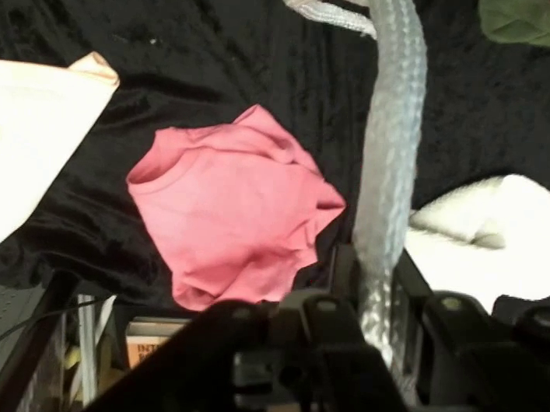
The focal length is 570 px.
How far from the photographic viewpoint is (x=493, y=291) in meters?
0.603

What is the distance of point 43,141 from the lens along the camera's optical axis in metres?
0.533

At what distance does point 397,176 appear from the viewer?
0.484 feet

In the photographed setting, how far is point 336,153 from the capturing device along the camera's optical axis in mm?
566

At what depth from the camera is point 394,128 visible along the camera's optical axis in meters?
0.146

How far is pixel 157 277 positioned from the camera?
2.109 feet

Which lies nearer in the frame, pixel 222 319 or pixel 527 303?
pixel 222 319

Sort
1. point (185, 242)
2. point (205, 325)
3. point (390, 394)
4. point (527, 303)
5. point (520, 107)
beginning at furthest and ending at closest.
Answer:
1. point (527, 303)
2. point (185, 242)
3. point (520, 107)
4. point (205, 325)
5. point (390, 394)

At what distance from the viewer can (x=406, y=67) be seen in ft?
0.475

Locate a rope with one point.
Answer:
(398, 90)

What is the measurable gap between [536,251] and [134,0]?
458mm

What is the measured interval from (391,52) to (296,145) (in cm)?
41.1

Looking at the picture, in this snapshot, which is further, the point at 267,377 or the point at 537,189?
the point at 537,189

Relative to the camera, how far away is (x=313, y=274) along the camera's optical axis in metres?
0.651

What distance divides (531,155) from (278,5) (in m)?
0.286

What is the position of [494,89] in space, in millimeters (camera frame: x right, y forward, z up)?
(201, 527, 107)

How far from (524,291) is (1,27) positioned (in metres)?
0.579

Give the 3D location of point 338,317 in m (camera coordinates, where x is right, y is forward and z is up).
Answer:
(0.014, 0.124, -0.024)
